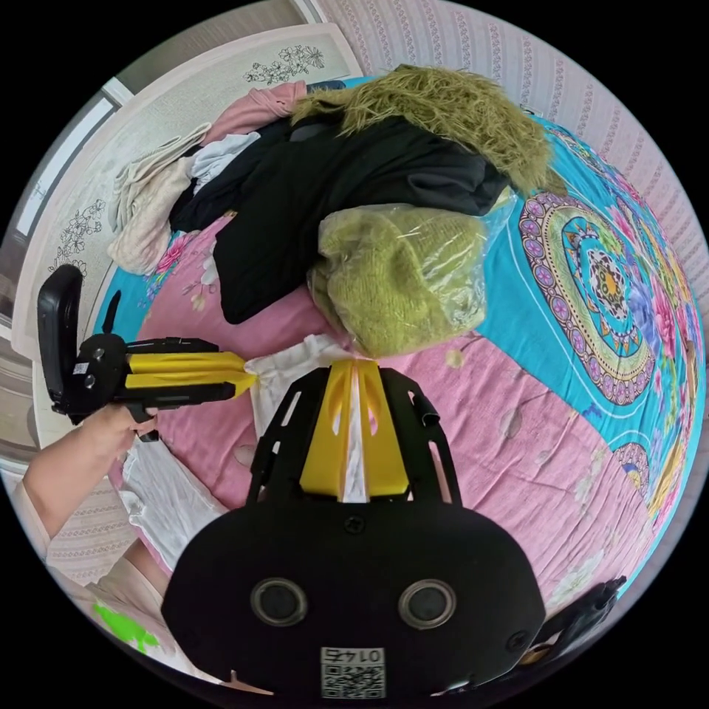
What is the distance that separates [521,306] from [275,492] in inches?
9.30

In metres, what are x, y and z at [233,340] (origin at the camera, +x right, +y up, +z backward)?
(-0.139, 0.023, -0.218)

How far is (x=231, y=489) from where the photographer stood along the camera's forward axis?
18.7cm

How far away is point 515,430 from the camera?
0.468ft

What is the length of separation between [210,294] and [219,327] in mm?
66

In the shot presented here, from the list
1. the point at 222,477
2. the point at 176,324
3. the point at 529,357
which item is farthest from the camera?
the point at 176,324

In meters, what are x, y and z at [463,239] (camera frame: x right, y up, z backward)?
(0.057, 0.062, -0.087)

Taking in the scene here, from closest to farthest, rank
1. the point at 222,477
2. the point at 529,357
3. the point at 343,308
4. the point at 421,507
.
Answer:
1. the point at 421,507
2. the point at 343,308
3. the point at 529,357
4. the point at 222,477

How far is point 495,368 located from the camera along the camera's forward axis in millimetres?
158

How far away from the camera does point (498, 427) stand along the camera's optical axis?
14.8 cm

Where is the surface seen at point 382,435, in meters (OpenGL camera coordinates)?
(0.011, -0.028, -0.074)

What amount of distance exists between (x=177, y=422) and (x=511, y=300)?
428 mm

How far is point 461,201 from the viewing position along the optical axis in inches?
3.79

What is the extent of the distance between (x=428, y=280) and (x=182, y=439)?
0.33m

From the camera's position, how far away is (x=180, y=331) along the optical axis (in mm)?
246

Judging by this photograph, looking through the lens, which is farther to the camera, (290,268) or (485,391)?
(290,268)

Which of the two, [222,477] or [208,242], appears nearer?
[222,477]

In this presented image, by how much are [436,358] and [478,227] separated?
0.11 metres

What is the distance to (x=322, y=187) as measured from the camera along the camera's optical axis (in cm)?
13.6

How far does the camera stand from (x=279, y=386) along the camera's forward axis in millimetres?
192

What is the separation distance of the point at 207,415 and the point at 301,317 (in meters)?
0.17

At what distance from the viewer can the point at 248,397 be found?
0.656 ft
